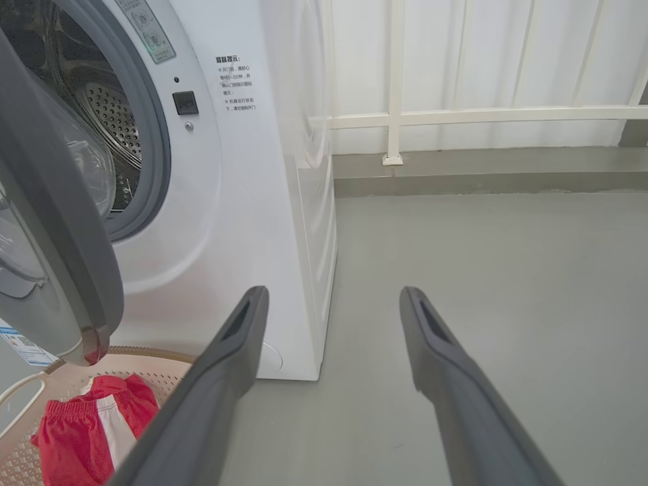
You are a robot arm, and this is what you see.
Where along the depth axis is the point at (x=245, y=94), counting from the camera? 31.4 cm
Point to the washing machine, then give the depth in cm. (x=243, y=203), 37.4 cm
